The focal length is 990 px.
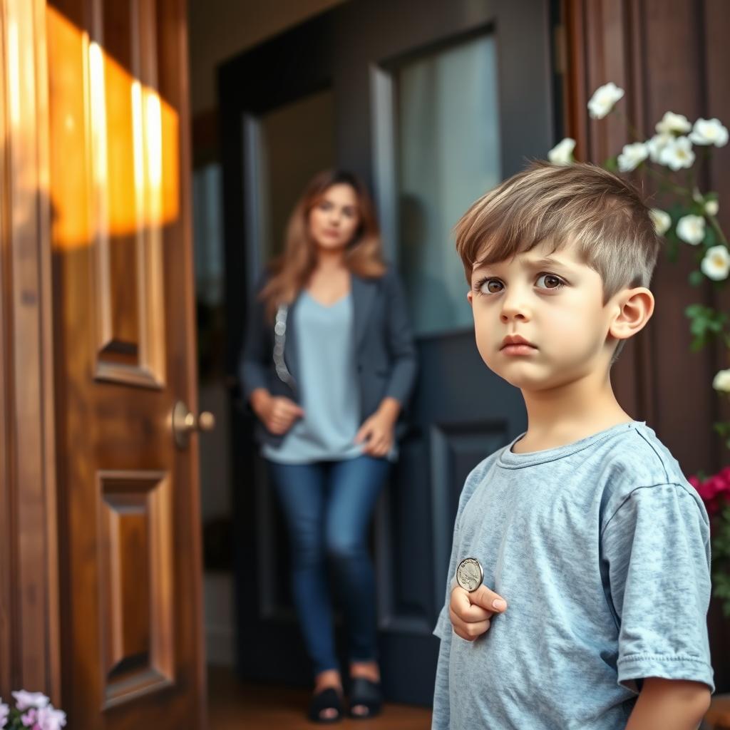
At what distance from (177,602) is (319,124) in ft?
5.62

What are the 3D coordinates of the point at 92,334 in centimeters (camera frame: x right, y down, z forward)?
(-56, -6, 202)

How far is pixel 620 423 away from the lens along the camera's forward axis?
986mm

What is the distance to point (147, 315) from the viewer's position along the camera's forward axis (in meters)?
2.26

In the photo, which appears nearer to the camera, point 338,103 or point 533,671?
point 533,671

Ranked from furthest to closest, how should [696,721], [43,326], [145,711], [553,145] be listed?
[553,145] → [145,711] → [43,326] → [696,721]

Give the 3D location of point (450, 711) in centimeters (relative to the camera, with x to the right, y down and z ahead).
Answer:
(9, 37, 104)

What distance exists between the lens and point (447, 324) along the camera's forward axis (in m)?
2.93

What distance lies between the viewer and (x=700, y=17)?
2.23 meters

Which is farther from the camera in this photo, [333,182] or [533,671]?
[333,182]

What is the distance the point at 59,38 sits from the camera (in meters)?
1.97

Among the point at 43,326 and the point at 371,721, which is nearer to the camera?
the point at 43,326

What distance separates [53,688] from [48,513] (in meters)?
0.32

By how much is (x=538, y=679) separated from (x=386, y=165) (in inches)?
88.8

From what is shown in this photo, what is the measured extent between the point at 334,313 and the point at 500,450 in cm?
186

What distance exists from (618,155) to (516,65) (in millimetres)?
463

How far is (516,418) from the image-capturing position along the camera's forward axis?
2.60 metres

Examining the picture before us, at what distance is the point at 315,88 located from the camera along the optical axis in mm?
3137

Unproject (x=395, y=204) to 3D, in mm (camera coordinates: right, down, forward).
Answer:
(93, -489, 3010)

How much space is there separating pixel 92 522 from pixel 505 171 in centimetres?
140

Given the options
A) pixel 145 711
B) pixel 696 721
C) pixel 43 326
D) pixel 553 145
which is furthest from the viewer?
pixel 553 145

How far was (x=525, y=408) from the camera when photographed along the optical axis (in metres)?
2.62

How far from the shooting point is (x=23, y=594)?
1.75 meters
